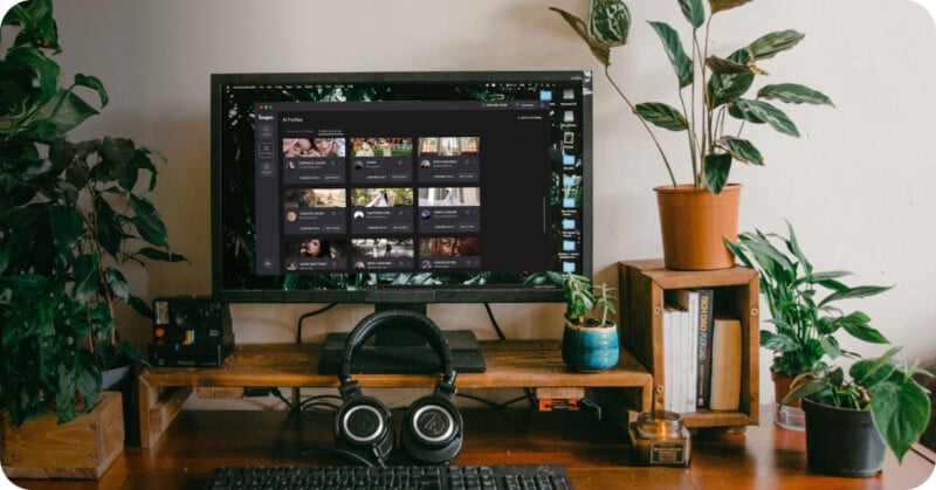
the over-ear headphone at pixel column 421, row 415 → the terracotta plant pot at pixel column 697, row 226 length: 0.48 m.
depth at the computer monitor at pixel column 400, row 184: 1.72 m.
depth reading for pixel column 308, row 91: 1.72 m.
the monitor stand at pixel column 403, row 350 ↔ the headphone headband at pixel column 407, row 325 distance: 0.07 m.
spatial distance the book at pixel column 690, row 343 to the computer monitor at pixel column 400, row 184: 0.48 m.
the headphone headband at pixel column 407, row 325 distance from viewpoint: 1.68 m.
